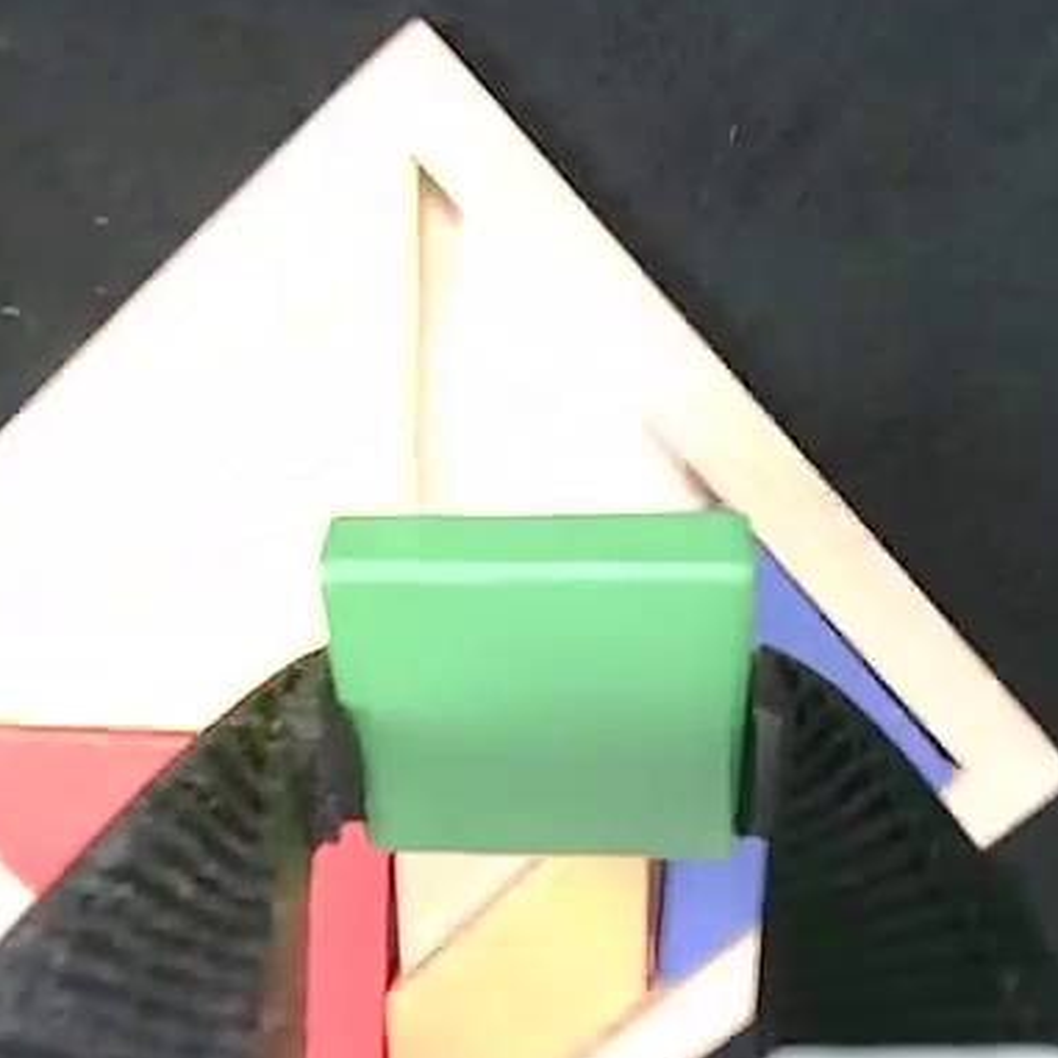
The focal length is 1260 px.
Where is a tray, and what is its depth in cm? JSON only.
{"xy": [831, 573], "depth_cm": 16.3}
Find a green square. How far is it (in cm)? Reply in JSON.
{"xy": [531, 662], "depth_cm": 11.9}
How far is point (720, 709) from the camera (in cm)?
12.0
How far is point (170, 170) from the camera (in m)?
0.15
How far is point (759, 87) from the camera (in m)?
0.15
